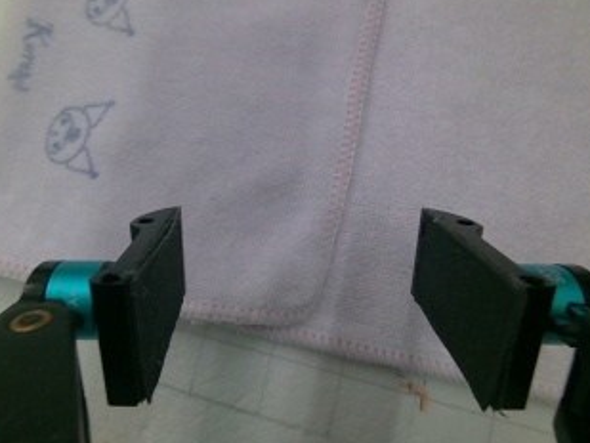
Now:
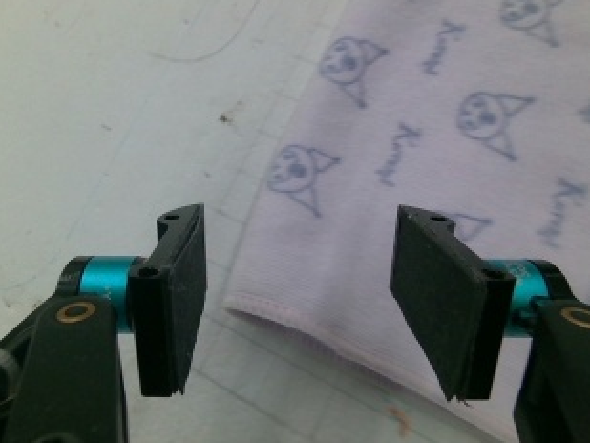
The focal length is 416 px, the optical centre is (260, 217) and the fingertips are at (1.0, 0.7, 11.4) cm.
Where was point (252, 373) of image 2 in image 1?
[233, 373]
